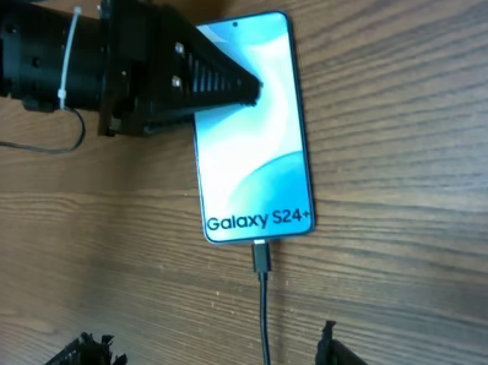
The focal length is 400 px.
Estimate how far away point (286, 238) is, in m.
0.288
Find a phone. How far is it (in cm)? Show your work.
Position in the image: (250, 136)
Endpoints: (236, 19), (260, 238)
Span in the image = sqrt((260 - 236)^2 + (238 - 19)^2) = 220 px
Actual span: about 15.8 cm
Depth = focal length * actual span / span in the image = 400 * 15.8 / 220 = 28.7 cm
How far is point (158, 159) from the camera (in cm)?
36.7
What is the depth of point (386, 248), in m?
0.246
